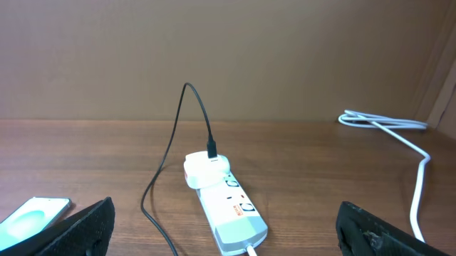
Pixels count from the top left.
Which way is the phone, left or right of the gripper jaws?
left
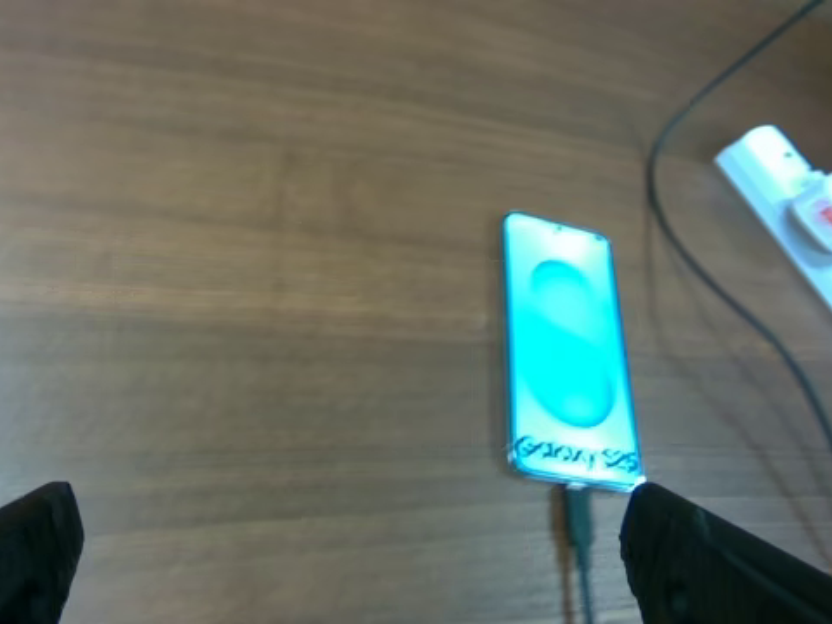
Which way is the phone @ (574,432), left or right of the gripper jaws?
right
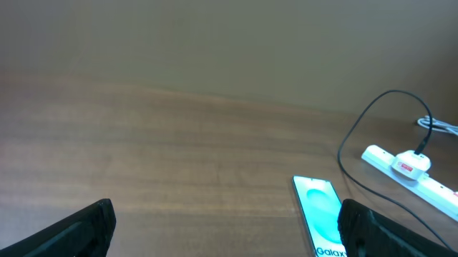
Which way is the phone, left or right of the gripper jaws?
right
